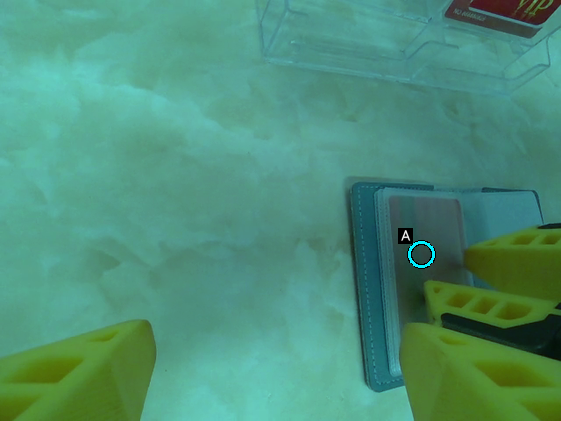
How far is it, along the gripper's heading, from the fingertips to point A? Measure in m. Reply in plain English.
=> Counting only the direction the gripper points, point A is ahead of the jaw tips by 0.088 meters.
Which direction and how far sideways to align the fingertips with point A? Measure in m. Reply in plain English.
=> The side offset from the fingertips to point A works out to 0.077 meters to the right.
